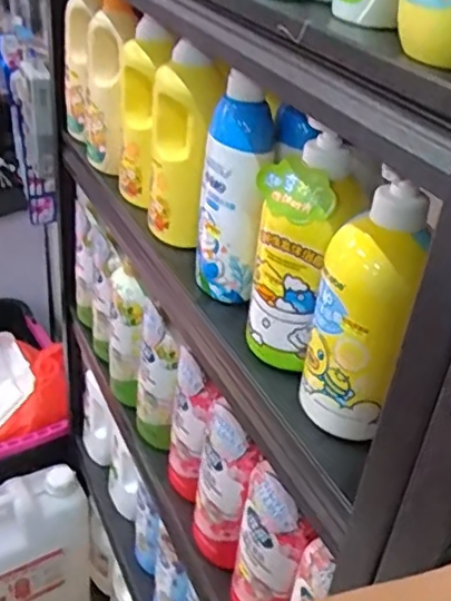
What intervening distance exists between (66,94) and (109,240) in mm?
246

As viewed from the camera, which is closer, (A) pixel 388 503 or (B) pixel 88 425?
(A) pixel 388 503

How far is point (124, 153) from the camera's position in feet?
2.856

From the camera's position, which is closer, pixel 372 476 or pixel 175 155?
pixel 372 476

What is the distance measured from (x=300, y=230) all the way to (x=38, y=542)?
1122 mm

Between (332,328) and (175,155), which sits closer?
(332,328)

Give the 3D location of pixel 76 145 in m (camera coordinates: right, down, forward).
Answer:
(-0.234, -0.245, 1.055)

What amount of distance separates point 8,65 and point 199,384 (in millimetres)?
919

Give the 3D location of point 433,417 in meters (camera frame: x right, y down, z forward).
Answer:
(0.118, 0.066, 0.368)

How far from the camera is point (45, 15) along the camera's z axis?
3.700ft

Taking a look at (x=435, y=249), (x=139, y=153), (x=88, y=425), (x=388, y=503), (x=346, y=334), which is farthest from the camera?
(x=88, y=425)

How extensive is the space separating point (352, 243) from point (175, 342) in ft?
1.407

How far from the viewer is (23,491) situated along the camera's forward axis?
1.441 m

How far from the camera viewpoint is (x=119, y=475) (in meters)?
1.288

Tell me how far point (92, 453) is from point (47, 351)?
1.177 ft

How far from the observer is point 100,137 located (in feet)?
3.124

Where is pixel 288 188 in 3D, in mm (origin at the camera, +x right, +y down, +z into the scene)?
(52, -91, 532)

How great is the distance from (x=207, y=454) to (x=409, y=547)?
404 mm

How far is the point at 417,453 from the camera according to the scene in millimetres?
385

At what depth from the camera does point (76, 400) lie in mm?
1449

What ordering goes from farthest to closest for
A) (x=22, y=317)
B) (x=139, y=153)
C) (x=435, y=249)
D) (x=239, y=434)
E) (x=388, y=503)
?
(x=22, y=317) → (x=139, y=153) → (x=239, y=434) → (x=388, y=503) → (x=435, y=249)

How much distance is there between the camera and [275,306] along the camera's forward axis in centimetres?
57.6

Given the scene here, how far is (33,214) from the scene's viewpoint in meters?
1.597
